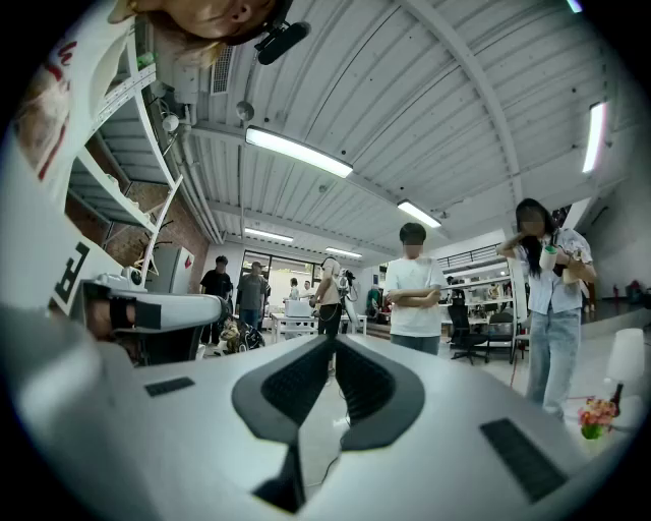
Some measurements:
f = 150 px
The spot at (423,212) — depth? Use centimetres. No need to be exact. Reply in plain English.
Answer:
The depth of the spot at (423,212) is 229 cm.
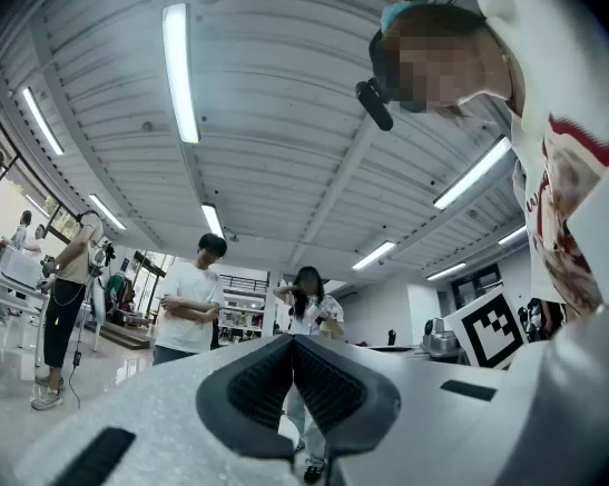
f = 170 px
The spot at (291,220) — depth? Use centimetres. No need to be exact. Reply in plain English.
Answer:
The depth of the spot at (291,220) is 306 cm.
